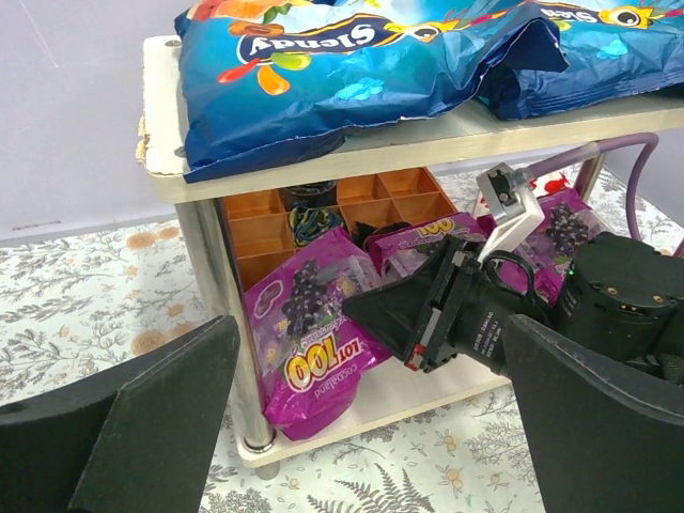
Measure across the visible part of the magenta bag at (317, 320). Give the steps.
Actual size ~ 16.8 cm
Endpoints: (305, 248), (334, 420)
Size in pixels = sqrt((334 - 305)**2 + (420 - 248)**2) = 174 px
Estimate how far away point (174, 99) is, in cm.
25.7
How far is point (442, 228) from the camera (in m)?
0.54
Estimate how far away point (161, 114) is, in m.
0.24
